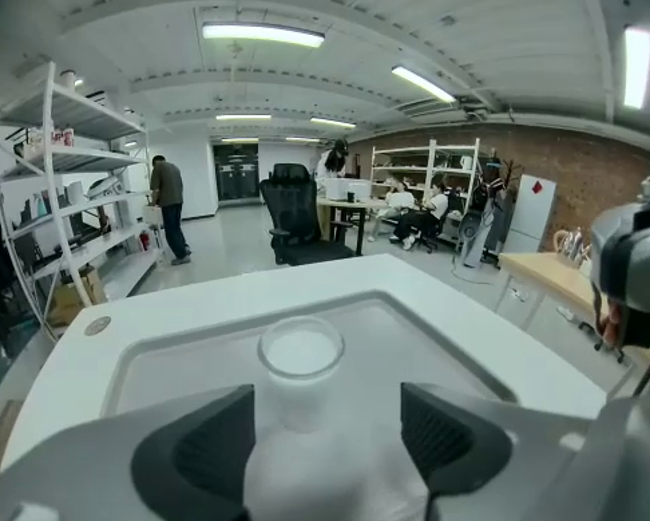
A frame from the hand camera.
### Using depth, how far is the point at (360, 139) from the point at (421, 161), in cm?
Just about 171.6 cm.

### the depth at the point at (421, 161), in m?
It's about 3.133 m away.

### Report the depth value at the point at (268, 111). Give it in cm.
343.0 cm, roughly.

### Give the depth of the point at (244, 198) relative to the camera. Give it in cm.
Roughly 488.8 cm.

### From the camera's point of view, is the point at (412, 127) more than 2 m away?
Yes

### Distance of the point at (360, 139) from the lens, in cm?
The camera is 424.7 cm from the point at (360, 139).

